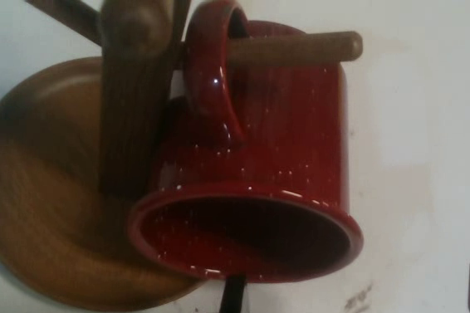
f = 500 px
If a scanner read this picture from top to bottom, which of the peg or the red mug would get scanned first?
The peg
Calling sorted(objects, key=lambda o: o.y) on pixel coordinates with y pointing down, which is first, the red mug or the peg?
The peg
